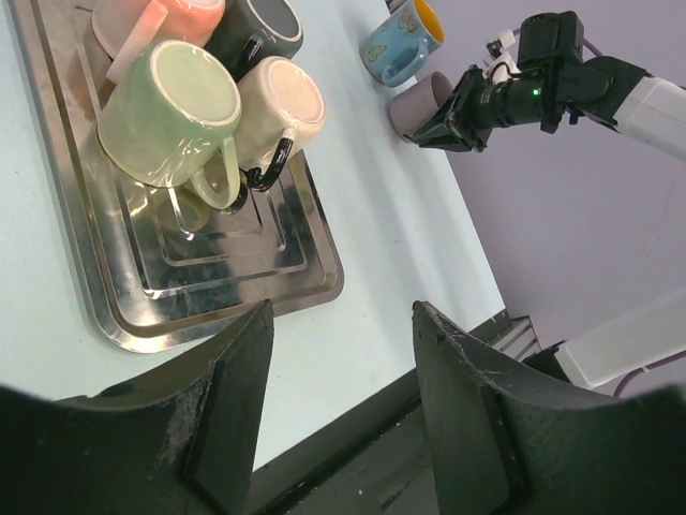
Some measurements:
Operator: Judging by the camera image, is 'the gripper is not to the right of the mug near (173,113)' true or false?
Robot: False.
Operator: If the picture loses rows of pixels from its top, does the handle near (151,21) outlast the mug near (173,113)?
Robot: No.
